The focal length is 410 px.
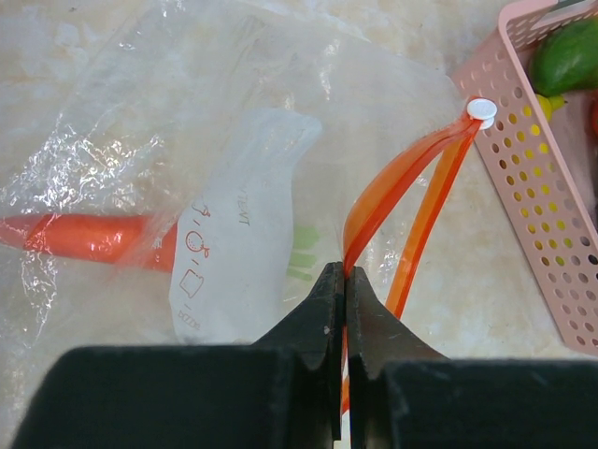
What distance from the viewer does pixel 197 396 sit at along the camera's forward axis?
0.03 meters

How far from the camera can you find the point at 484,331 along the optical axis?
0.33 meters

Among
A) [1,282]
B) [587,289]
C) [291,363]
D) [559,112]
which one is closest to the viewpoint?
[291,363]

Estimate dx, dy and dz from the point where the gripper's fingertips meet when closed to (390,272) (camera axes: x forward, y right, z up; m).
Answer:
(0.165, 0.055, -0.019)

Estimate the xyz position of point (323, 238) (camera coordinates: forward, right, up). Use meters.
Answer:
(0.307, 0.020, -0.010)

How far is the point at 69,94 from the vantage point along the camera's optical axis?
0.931ft

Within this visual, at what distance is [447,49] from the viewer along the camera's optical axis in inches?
13.81

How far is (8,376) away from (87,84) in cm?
18.9

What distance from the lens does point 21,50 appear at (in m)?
0.28

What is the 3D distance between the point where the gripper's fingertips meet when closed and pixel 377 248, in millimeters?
172

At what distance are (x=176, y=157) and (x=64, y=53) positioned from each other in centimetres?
9.8

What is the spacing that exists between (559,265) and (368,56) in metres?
0.23

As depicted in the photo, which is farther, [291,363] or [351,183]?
[351,183]

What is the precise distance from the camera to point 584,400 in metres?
0.03

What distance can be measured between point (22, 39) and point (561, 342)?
0.48 metres

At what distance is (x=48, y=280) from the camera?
268mm

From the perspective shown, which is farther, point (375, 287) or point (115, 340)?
point (375, 287)

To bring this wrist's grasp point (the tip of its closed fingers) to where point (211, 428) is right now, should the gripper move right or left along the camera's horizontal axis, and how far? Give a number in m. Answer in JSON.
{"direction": "left", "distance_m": 0.023}

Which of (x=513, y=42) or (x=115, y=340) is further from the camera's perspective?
(x=513, y=42)

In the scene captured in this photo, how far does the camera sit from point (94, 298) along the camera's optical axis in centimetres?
27.2

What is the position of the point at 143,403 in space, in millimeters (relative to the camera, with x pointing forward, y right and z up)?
(33, -12, -14)

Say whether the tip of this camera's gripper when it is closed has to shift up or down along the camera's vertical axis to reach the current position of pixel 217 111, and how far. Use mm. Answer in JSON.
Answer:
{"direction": "up", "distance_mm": 101}

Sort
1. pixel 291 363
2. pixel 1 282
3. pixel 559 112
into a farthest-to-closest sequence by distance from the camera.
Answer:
pixel 559 112 > pixel 1 282 > pixel 291 363

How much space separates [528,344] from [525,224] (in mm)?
106

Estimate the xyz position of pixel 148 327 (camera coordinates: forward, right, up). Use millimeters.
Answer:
(276, -98, -68)

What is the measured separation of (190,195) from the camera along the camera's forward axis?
0.950ft

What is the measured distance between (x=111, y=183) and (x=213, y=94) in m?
0.09
